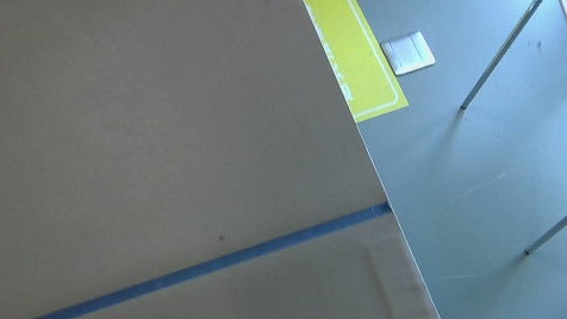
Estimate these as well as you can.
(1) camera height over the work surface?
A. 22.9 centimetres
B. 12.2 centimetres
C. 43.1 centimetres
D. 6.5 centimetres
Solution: C. 43.1 centimetres
